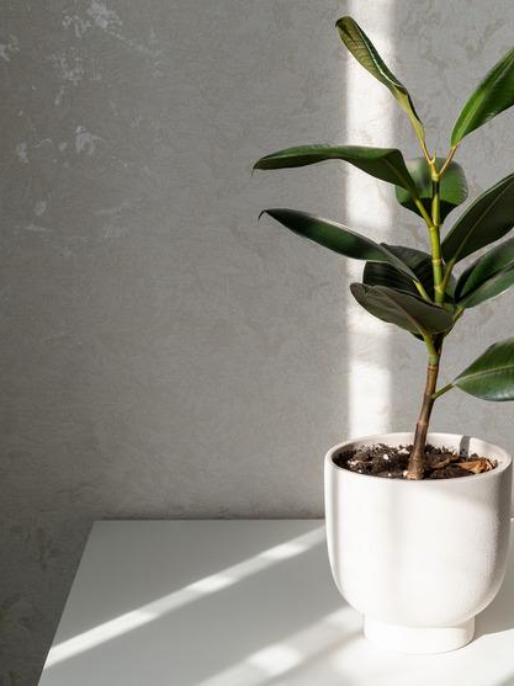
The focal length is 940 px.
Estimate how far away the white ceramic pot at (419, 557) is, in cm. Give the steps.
Edge pixels: (430, 433), (428, 653)
Physical size: about 20.9 cm
Size in the image = sqrt((430 - 428)^2 + (653 - 433)^2) = 220 px
Depth = focal length * physical size / size in the image = 940 * 20.9 / 220 = 89.3 cm
